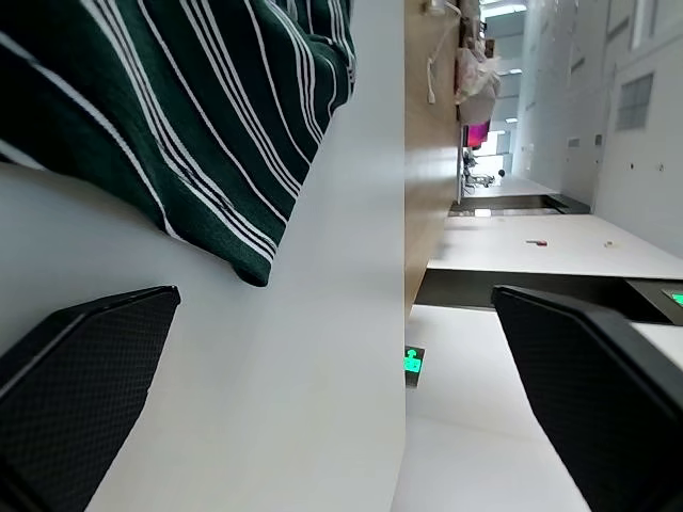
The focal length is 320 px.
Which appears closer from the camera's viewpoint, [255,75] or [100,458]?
[100,458]

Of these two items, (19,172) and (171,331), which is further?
(171,331)

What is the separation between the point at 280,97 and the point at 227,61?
3.0 cm

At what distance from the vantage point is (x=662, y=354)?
53 millimetres

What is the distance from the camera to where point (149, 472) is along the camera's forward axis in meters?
0.105

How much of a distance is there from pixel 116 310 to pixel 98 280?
0.025 m

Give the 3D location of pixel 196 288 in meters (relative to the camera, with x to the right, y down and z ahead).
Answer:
(-0.051, 0.004, 0.117)

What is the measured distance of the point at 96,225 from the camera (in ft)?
0.279

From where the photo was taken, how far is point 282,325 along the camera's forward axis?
0.566 ft

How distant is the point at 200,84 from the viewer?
107 mm

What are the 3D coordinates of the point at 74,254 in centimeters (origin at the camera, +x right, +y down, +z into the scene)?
(-6.6, -0.5, 8.1)

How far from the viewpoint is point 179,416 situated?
0.378 ft

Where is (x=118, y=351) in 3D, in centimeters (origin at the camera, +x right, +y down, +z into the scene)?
(-4.8, 1.7, 7.1)

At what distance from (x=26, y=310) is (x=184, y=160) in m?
0.059

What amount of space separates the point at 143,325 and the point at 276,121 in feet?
0.339

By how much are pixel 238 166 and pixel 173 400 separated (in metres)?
0.089

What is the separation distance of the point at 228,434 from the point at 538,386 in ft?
0.399

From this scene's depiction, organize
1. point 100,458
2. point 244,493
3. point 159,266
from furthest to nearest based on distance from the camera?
point 244,493 > point 159,266 > point 100,458

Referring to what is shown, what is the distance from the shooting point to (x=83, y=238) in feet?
0.272

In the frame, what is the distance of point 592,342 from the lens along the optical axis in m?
0.058

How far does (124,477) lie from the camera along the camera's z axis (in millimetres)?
97

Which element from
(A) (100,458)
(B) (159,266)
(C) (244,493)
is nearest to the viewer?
(A) (100,458)

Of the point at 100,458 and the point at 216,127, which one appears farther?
the point at 216,127
